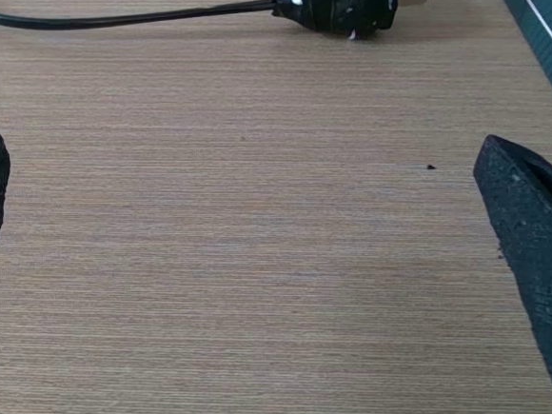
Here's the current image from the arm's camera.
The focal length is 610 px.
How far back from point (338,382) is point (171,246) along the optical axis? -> 22 millimeters
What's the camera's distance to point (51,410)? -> 133 millimeters
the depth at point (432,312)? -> 158 millimeters
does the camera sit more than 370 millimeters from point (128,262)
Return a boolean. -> false
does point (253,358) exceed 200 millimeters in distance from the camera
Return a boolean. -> false
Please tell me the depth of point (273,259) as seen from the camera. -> 165 millimeters
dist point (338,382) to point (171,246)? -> 55 millimeters
